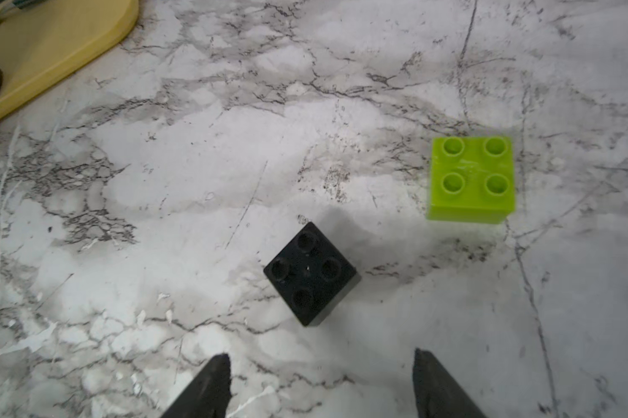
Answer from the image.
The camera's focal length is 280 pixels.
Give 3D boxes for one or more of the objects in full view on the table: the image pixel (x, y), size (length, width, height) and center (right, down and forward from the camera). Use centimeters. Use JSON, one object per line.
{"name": "green toy block", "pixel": [472, 180], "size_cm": [3.2, 3.1, 2.4], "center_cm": [6.8, -1.0, 12.5]}

